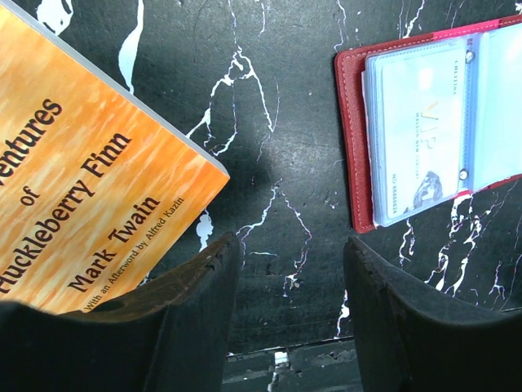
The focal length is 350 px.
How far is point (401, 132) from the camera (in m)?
0.19
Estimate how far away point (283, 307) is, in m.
0.22
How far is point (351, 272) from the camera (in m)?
0.12
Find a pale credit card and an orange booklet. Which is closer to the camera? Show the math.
Pale credit card: pixel (422, 79), depth ≈ 18.0 cm
Orange booklet: pixel (86, 183), depth ≈ 13.8 cm
Compare the depths: 13.8 < 18.0
Closer: orange booklet
